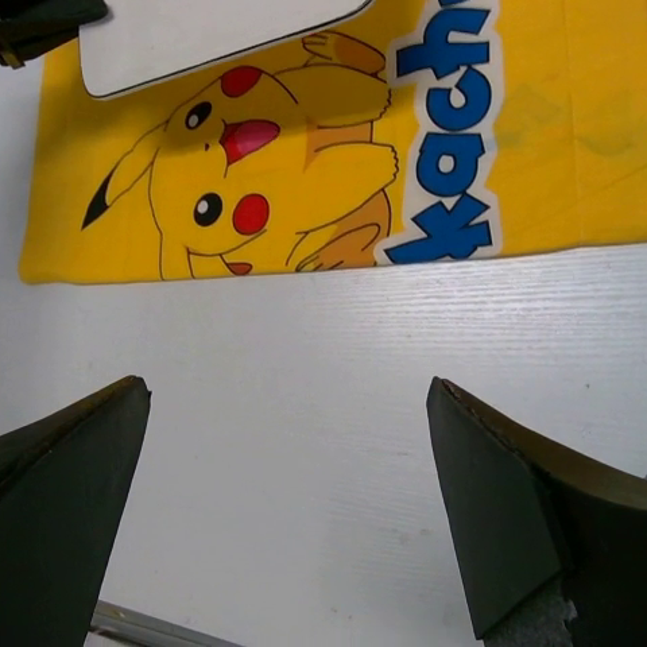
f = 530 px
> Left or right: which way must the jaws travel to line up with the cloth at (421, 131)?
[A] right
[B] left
[A]
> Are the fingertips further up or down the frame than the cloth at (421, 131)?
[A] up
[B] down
[B]
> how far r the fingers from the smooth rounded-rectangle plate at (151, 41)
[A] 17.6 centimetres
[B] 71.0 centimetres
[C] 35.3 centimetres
[C]
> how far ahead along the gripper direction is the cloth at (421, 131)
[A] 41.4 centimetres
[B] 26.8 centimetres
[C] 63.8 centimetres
[B]
